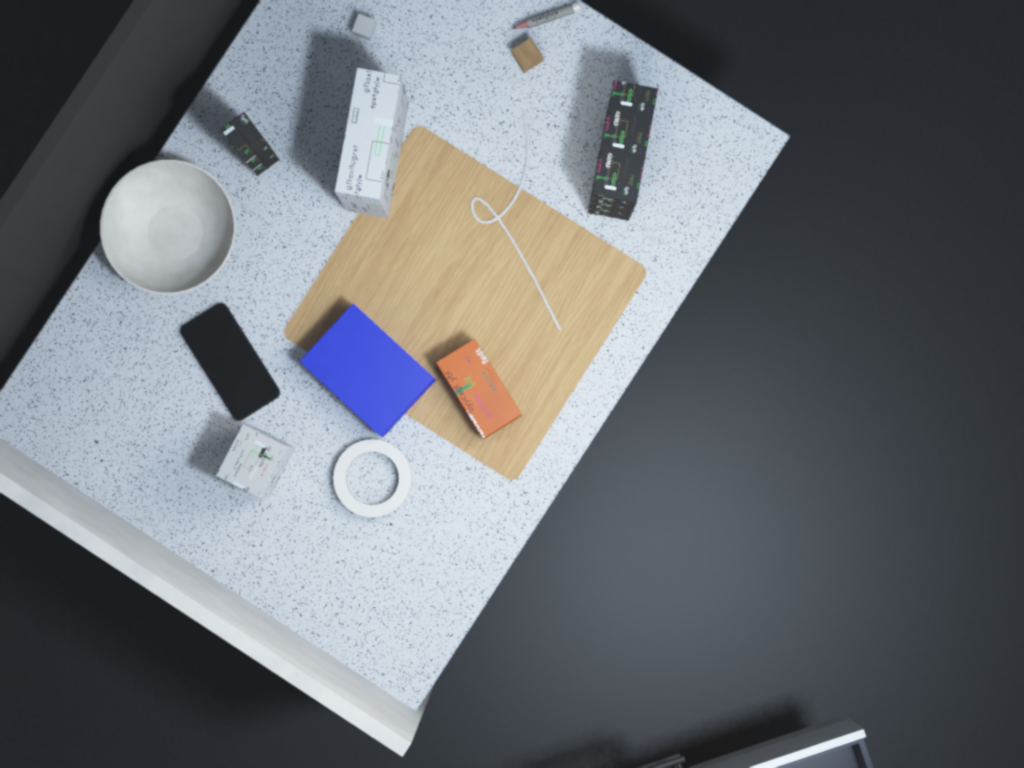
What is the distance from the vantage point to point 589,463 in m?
3.597

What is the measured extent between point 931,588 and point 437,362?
116.4cm

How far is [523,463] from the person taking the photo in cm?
293.5

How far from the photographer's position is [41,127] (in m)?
3.626

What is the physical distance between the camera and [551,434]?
293.9cm

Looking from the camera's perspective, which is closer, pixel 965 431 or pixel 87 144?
pixel 87 144

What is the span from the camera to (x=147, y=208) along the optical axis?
9.670 feet

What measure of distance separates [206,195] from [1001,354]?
4.819ft

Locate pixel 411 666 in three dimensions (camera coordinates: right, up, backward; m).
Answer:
(-0.142, -0.400, -2.924)

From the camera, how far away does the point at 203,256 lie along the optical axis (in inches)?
115.83

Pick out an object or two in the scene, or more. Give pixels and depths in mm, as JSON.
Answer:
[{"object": "marker", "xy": [549, 16], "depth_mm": 2953}]

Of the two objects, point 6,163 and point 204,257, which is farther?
point 6,163

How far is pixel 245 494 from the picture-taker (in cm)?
293.5

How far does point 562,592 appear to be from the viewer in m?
3.587

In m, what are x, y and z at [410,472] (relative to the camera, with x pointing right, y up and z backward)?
(-0.143, -0.125, -2.913)

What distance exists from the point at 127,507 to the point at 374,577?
36.5 cm

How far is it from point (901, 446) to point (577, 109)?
100.0cm

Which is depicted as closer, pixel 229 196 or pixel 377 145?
pixel 377 145
